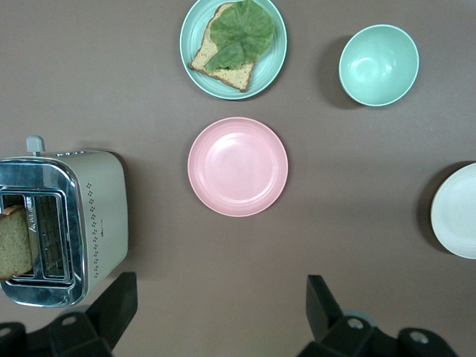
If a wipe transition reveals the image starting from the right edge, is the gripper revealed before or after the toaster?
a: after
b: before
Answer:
b
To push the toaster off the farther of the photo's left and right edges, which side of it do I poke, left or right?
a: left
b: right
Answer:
a
